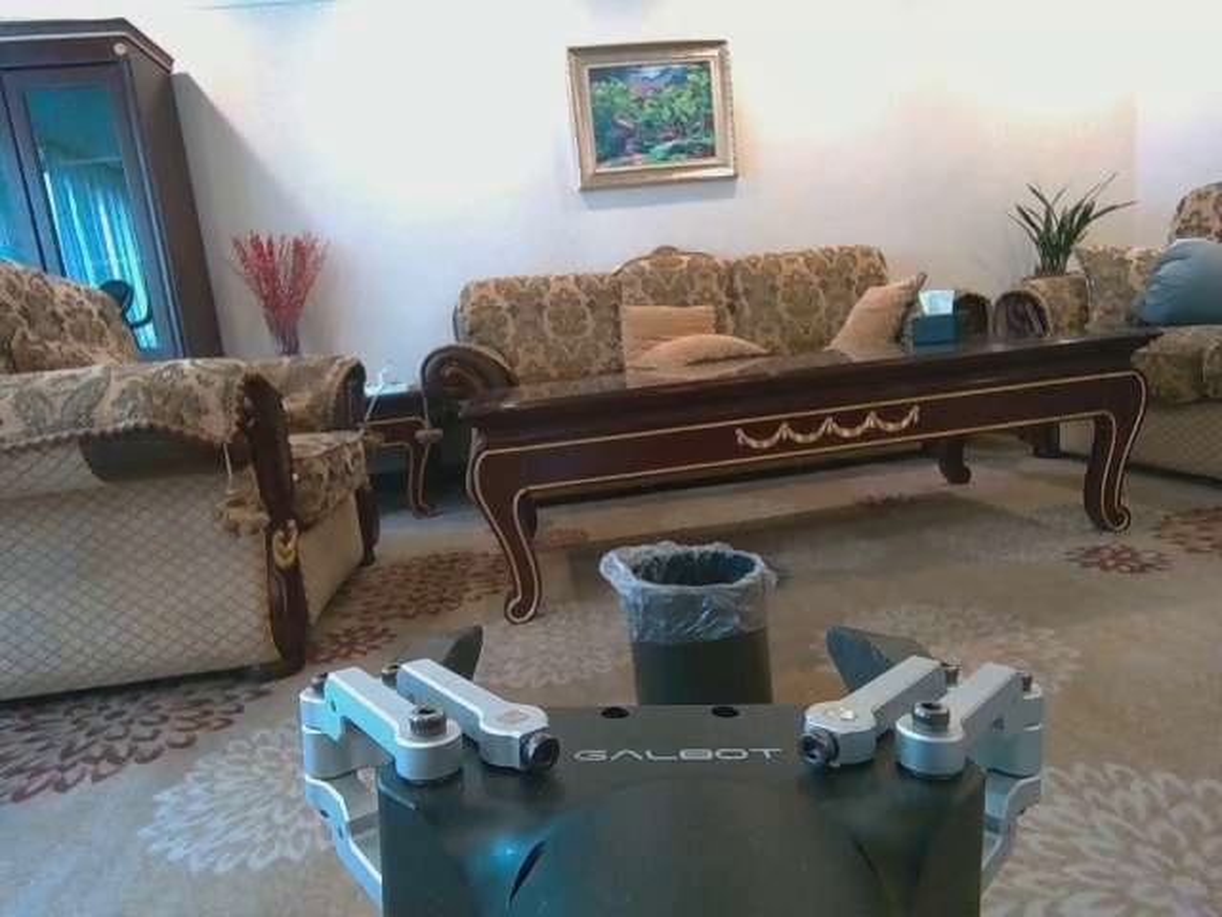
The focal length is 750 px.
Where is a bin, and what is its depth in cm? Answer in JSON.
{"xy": [688, 619], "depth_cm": 107.9}
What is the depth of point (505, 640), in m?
1.668
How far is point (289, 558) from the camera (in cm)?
158.3
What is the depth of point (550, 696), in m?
1.365
